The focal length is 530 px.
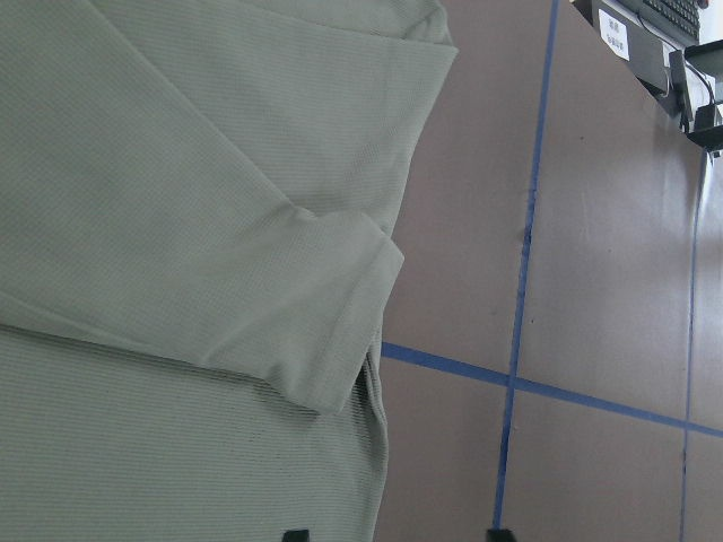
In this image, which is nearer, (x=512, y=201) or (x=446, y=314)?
(x=446, y=314)

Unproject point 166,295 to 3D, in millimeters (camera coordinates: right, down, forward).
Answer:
(-93, 10, 251)

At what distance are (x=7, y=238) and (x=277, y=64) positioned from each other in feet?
0.561

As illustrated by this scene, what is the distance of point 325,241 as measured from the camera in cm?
29.9

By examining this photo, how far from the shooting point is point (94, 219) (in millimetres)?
237

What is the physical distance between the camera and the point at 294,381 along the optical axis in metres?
0.287

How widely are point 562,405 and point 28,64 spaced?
47.6cm

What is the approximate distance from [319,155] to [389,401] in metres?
0.167

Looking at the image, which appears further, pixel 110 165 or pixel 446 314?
pixel 446 314

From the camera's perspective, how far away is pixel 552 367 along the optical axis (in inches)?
19.12

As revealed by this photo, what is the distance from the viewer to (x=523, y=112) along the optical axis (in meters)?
0.477

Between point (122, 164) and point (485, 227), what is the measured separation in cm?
28.2

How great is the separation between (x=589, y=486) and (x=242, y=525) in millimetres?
382

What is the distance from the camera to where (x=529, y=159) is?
478 millimetres

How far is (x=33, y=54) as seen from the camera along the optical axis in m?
0.226

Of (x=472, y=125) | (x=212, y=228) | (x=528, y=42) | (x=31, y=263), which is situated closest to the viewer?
(x=31, y=263)

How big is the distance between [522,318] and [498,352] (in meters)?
0.045

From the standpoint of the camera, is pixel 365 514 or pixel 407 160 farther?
pixel 407 160

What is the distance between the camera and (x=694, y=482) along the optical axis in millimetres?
699

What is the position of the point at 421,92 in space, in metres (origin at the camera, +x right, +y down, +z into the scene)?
(0.043, -0.130, 0.374)

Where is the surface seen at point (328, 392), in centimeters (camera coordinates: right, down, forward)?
(-1.9, 6.7, 29.7)

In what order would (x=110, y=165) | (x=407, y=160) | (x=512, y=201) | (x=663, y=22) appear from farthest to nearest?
1. (x=663, y=22)
2. (x=512, y=201)
3. (x=407, y=160)
4. (x=110, y=165)

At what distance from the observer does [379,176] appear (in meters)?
0.347
